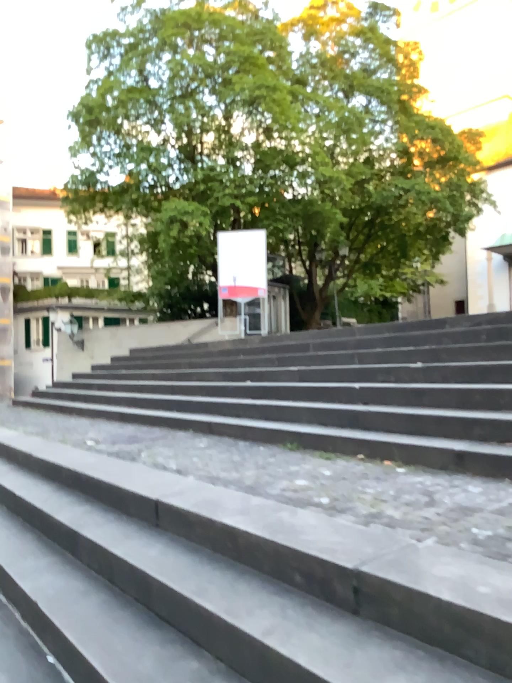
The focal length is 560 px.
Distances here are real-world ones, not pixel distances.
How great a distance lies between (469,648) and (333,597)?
0.48 metres

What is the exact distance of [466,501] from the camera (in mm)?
2533

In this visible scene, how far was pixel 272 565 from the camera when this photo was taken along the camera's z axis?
6.83 ft

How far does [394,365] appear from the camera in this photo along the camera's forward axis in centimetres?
472

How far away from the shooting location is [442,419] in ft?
12.1

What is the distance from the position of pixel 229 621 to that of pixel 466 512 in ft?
3.68

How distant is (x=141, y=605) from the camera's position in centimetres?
231

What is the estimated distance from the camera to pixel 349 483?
294cm

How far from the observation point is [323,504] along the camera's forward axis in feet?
7.82

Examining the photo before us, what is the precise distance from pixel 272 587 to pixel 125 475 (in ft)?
4.83

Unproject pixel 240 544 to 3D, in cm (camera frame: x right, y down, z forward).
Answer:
(-6, 82, 221)

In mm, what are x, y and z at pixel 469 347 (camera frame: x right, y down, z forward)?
(1664, 99, 4371)

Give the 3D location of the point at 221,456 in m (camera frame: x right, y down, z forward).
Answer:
(-0.22, 0.78, 3.61)

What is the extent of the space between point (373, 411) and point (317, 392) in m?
0.81

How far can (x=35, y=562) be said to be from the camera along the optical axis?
2619 mm

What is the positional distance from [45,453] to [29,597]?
5.96 ft

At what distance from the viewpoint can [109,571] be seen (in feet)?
8.18
